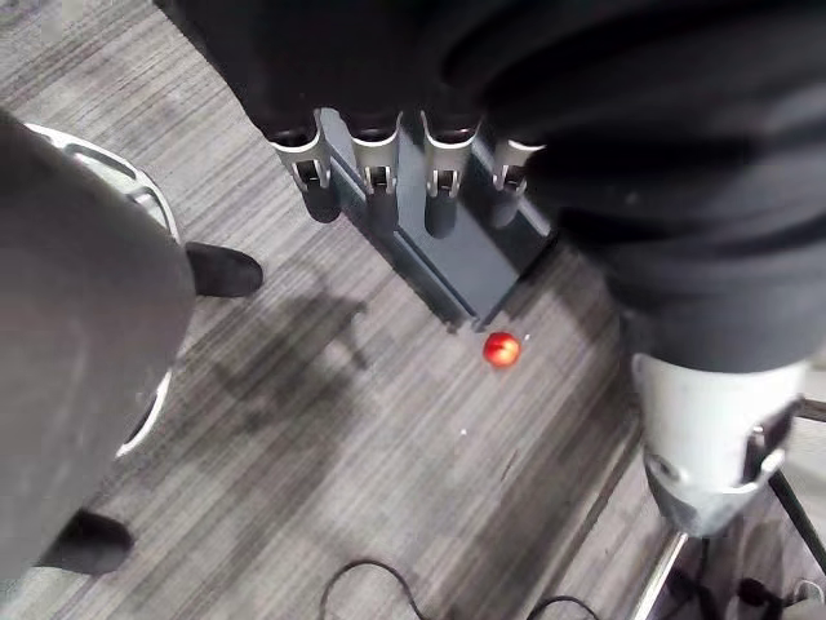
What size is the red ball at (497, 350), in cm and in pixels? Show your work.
Real span ~ 6.1 cm
Edges: (483, 350), (522, 350)
Apparent span = 522 - 483 = 39 px
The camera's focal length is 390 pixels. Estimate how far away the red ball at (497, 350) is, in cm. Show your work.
Distance from the camera = focal length * real span / apparent span = 390 * 6.1 / 39 = 61.0 cm
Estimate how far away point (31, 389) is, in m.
0.111
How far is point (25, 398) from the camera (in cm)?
10.9
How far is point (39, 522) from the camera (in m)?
0.124
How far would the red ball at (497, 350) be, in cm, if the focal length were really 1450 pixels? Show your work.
Distance from the camera = focal length * real span / apparent span = 1450 * 6.1 / 39 = 226.8 cm
